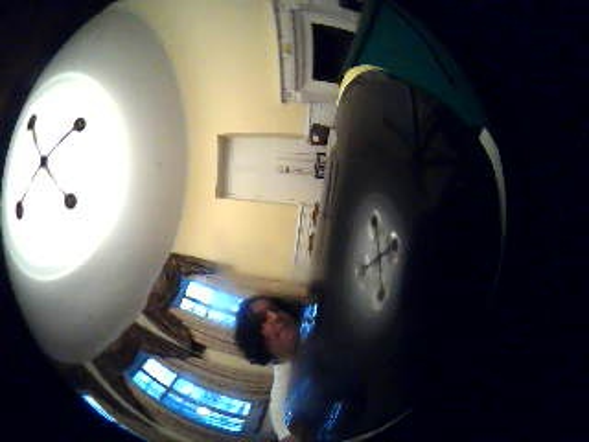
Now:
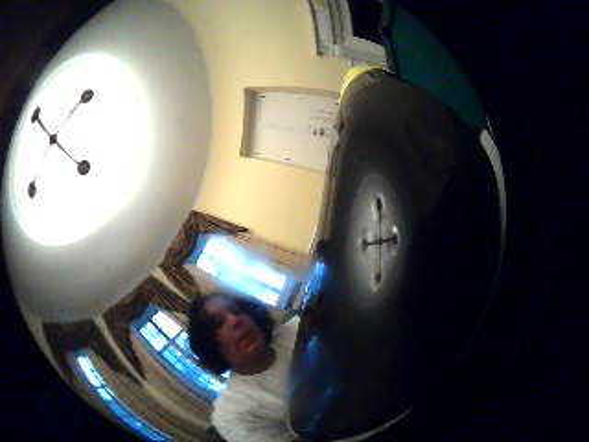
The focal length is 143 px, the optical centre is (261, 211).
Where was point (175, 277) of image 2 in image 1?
[162, 322]
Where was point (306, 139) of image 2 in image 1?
[276, 177]
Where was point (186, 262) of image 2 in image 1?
[171, 306]
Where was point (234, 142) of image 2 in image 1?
[209, 186]
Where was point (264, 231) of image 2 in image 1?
[244, 266]
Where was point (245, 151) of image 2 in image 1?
[219, 194]
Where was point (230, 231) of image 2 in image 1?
[212, 269]
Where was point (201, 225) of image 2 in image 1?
[182, 266]
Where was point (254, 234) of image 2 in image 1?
[235, 270]
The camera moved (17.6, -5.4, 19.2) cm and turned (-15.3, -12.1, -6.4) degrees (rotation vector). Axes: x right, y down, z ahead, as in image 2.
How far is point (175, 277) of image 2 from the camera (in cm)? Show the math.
In image 1: (162, 322)
Lens distortion: too large to triangulate
Estimated depth: about 247.2 cm
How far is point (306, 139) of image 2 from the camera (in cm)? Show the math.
In image 1: (276, 177)
Lens distortion: too large to triangulate
Estimated depth: about 243.4 cm
